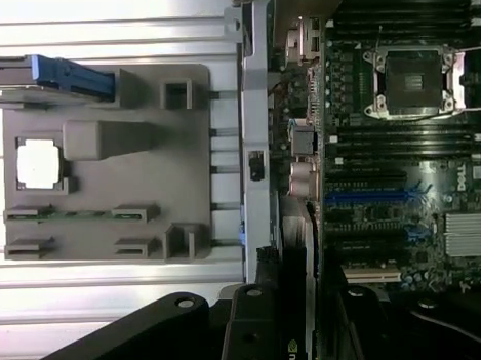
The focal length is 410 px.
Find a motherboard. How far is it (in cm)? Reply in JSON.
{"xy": [432, 110], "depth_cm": 41.5}
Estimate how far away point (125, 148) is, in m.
0.36
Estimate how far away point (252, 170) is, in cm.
26.7
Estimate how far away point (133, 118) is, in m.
0.43
